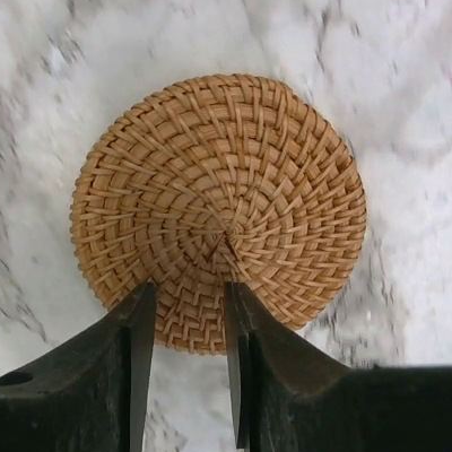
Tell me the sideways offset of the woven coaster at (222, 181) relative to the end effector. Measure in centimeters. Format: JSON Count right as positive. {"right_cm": 1.1}
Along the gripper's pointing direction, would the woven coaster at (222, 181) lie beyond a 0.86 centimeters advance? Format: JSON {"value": true}
